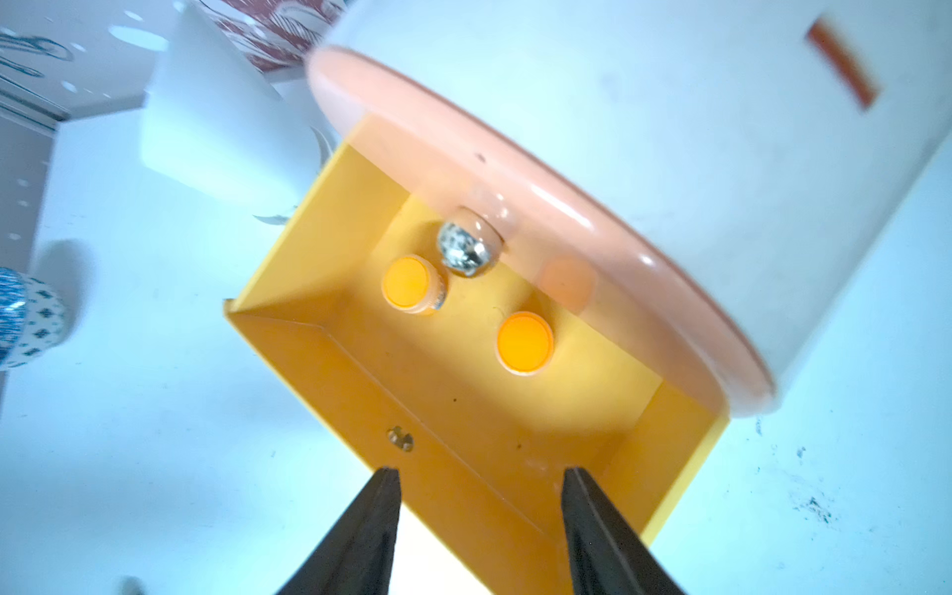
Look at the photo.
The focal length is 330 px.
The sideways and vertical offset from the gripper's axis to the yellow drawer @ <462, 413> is 0.4 inches left and 2.9 inches down.
